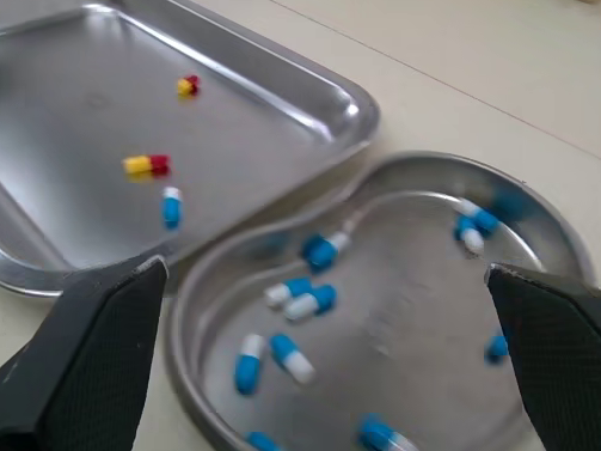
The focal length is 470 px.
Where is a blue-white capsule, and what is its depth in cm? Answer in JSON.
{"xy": [253, 345], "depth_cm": 17.0}
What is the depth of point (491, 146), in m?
0.289
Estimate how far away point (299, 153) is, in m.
0.266
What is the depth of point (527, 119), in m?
0.315
